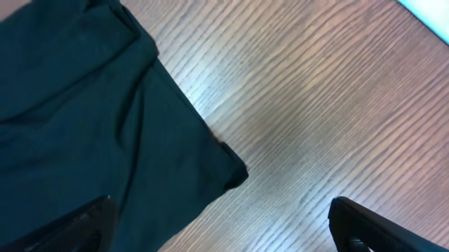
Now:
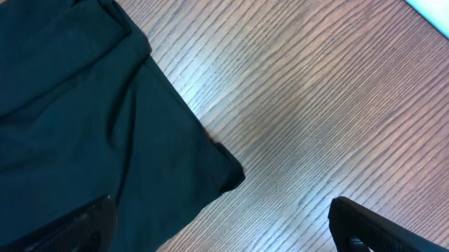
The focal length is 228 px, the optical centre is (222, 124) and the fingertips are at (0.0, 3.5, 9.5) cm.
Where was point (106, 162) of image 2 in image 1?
[114, 160]
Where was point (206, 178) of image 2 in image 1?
[210, 177]
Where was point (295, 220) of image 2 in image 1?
[297, 218]
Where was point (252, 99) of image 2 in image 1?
[256, 100]
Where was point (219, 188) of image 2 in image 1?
[223, 186]
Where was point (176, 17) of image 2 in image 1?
[183, 21]
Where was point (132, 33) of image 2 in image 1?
[141, 37]
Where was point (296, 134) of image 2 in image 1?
[298, 134]
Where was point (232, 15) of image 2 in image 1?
[236, 19]
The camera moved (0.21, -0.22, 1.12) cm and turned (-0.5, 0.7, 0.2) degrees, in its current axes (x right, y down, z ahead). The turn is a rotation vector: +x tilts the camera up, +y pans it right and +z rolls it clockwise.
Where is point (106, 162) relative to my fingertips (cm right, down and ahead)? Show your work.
In image 1: (114, 160)
Lens distortion: small
Corrected for the turn = (114, 160) rotated by (0.5, -0.7, -0.2) degrees = (111, 159)
Parallax in x = 111 - 106 = 5 px, too small to triangulate
Depth ~ 29.1 cm
Right of the camera = (x - centre x) * depth / focal length = (106 - 222) * 29.1 / 228 = -14.8 cm
Down from the camera = (y - centre y) * depth / focal length = (162 - 124) * 29.1 / 228 = 4.8 cm
Offset = (right, down, depth) - fingertips = (-14.8, 4.8, 29.1) - (0.0, 3.5, 9.5) = (-14.8, 1.3, 19.6) cm
Between the fingers? no
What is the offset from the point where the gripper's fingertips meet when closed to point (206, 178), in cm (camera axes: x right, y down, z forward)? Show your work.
In image 1: (210, 177)
Lens distortion: small
Corrected for the turn = (210, 177) rotated by (0.5, -0.7, -0.2) degrees = (207, 175)
Parallax in y = 175 - 178 = -3 px, too small to triangulate
Depth ~ 28.8 cm
Right of the camera = (x - centre x) * depth / focal length = (206 - 222) * 28.8 / 228 = -2.0 cm
Down from the camera = (y - centre y) * depth / focal length = (178 - 124) * 28.8 / 228 = 6.8 cm
Offset = (right, down, depth) - fingertips = (-2.0, 6.8, 28.8) - (0.0, 3.5, 9.5) = (-2.0, 3.3, 19.3) cm
Between the fingers? no
